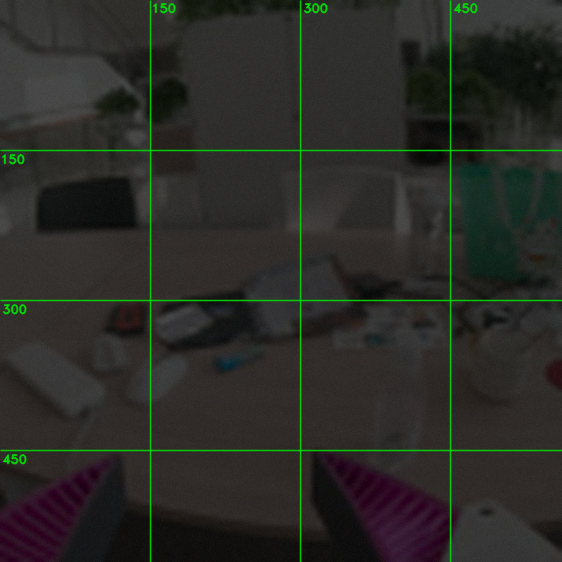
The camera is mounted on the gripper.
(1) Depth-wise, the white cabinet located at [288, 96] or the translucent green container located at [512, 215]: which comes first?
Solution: the translucent green container
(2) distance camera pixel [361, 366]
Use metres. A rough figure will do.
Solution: 0.7 metres
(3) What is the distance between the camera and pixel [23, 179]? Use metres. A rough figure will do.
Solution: 4.3 metres
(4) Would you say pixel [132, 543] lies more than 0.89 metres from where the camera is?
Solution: yes
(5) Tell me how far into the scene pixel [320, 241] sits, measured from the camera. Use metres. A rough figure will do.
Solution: 1.2 metres
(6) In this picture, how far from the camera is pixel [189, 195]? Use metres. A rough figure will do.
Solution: 3.8 metres
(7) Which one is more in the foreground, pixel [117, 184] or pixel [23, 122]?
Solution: pixel [117, 184]
